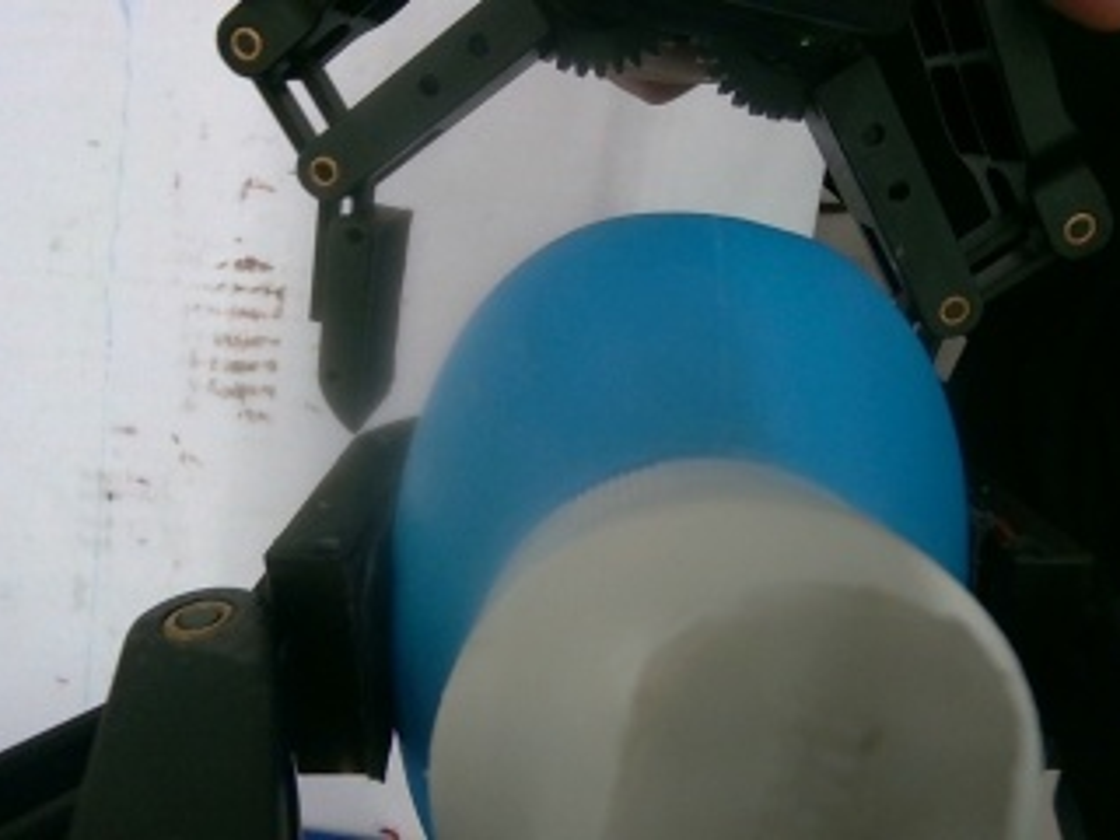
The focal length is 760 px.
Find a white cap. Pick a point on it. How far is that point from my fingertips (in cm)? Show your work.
Where the fingertips would meet: pixel (629, 471), depth ≈ 11.4 cm
White cap: pixel (736, 673), depth ≈ 5.0 cm
Ahead = object depth - fingertip depth = 5.0 - 11.4 = -6.4 cm
Right of the fingertips ≈ 0.2 cm
Down from the fingertips ≈ 0.9 cm
Straight-line distance = sqrt(ahead^2 + right^2 + down^2) = sqrt((-6.4)^2 + 0.2^2 + 0.9^2) = 6.5 cm
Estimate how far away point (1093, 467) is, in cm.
38.0
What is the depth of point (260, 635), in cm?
6.9
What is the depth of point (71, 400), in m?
0.34
